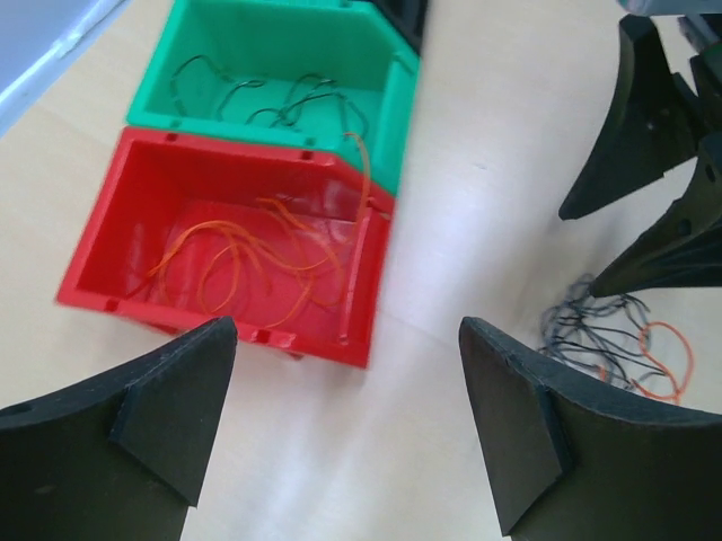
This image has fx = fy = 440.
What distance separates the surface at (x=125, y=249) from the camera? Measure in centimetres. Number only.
28.9
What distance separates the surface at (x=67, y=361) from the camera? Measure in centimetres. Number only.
31.5
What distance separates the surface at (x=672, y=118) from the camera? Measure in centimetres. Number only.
22.4
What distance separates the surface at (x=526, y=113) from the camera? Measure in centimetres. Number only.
36.0
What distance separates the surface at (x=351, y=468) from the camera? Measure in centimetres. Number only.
28.7
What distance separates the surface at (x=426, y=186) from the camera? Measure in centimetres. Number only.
34.5
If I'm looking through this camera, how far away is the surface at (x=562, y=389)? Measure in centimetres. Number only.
8.4
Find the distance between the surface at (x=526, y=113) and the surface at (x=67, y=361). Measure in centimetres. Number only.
40.1
